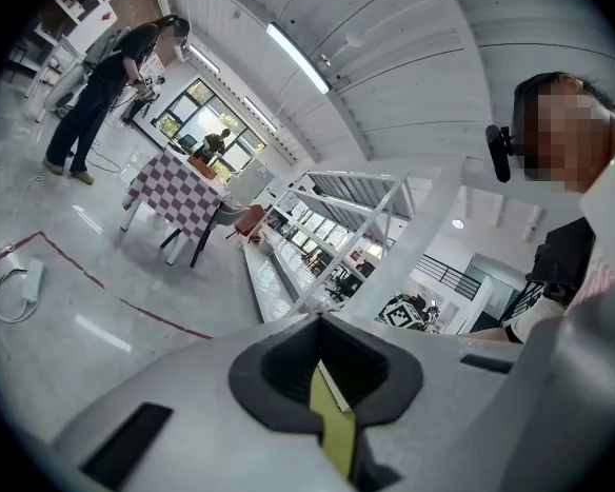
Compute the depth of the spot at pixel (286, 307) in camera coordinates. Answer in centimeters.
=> I'd say 188.2 centimeters.
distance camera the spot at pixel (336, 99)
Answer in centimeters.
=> I'd estimate 186.2 centimeters.
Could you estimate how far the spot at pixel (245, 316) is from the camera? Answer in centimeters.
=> 147.4 centimeters or so.
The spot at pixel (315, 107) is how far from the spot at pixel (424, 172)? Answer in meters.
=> That's roughly 2.337 meters.
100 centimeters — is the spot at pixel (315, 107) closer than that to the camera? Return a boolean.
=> False
